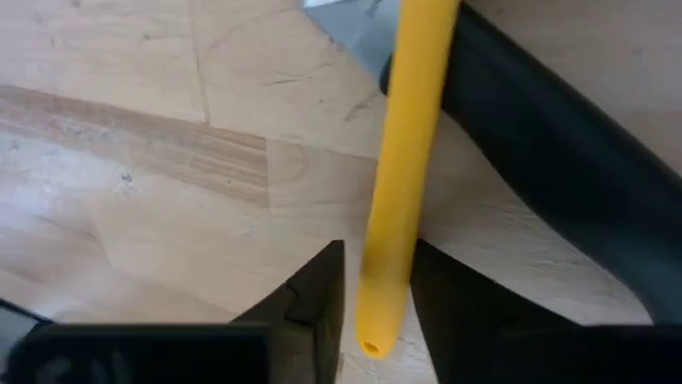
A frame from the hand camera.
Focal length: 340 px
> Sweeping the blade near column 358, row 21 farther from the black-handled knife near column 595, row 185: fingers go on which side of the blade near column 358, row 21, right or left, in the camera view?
Right.
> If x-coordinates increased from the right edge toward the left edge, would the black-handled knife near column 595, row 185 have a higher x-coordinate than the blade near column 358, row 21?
No.
